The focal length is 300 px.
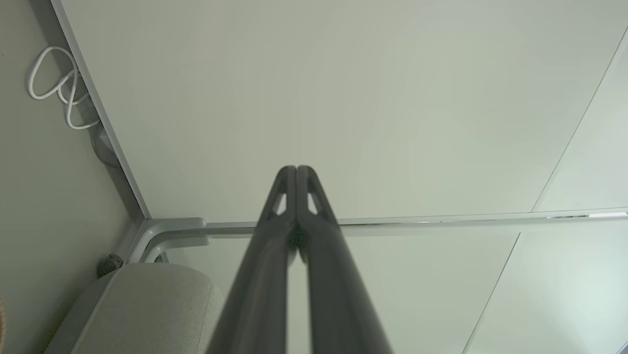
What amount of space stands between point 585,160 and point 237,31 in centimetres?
99.2

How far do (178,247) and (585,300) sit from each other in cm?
159.1

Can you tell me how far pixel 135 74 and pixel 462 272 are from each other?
119.1cm

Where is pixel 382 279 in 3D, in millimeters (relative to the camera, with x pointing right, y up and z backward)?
(250, -371, -1133)

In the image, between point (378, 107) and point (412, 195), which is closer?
point (378, 107)

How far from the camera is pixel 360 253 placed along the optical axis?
1045 mm

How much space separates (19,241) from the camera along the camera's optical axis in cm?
55.4

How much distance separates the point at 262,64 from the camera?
64.4 cm

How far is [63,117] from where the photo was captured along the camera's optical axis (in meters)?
0.660

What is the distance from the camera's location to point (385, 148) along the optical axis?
793 millimetres

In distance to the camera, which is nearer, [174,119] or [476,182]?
[174,119]

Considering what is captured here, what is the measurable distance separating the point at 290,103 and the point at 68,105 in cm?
52.3

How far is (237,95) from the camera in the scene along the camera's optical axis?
0.686 meters

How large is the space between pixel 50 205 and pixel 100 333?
298 mm

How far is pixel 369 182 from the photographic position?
863 millimetres

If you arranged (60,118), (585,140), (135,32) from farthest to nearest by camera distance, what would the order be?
(585,140) → (60,118) → (135,32)

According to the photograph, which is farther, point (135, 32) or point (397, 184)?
point (397, 184)

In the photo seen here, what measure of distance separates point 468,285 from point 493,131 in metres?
0.660

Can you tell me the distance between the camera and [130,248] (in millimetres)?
854

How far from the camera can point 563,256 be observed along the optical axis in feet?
3.486

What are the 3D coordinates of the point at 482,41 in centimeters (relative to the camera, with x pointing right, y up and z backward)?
(36.4, 29.3, -63.3)

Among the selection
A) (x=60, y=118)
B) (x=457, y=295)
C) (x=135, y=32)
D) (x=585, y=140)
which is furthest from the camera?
(x=457, y=295)

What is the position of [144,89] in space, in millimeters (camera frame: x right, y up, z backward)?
(-390, 202, -666)
